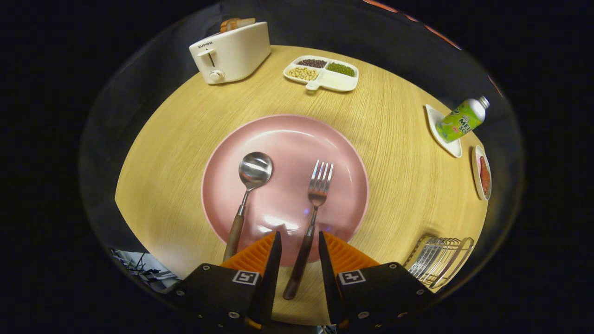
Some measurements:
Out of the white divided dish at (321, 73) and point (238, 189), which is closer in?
point (238, 189)

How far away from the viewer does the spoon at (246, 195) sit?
~17 cm

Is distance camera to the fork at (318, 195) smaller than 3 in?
no

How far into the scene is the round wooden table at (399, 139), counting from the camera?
~23 cm

